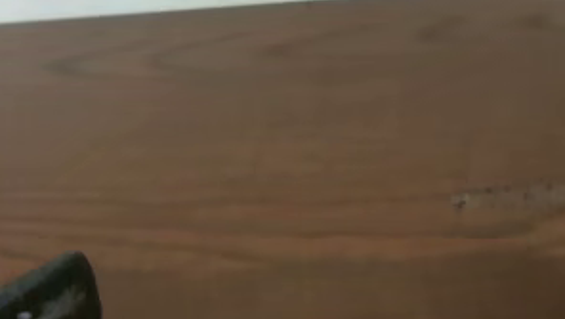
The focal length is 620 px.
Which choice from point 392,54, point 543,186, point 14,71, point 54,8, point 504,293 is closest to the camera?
point 504,293

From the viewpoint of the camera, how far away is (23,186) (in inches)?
17.62

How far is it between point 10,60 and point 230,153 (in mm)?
297

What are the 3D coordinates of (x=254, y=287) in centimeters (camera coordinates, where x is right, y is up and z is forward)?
(-1.2, -6.4, 33.3)

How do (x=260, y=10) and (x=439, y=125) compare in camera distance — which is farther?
(x=260, y=10)

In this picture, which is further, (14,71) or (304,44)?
(14,71)

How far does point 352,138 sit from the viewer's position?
1.365 ft

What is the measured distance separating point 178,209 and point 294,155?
7.8cm

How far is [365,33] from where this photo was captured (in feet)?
1.752

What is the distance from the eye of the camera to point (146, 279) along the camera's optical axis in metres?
0.354

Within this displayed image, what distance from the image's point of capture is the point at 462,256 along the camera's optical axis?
1.036ft

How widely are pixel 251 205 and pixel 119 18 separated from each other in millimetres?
353

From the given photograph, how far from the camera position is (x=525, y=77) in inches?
17.06

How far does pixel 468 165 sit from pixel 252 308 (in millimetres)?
152

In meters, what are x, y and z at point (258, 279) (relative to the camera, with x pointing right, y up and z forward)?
(-0.010, -0.061, 0.335)

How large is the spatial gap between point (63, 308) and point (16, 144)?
0.436 meters

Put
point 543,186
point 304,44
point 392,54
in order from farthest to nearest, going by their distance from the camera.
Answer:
point 304,44, point 392,54, point 543,186

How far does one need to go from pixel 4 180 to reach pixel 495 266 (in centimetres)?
33.0

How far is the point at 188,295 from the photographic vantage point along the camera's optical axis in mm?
338

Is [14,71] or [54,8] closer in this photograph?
[14,71]

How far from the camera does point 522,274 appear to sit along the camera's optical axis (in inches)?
11.74

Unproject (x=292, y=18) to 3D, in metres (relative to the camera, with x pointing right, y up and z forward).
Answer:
(0.011, 0.134, 0.586)

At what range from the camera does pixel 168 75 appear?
536 millimetres
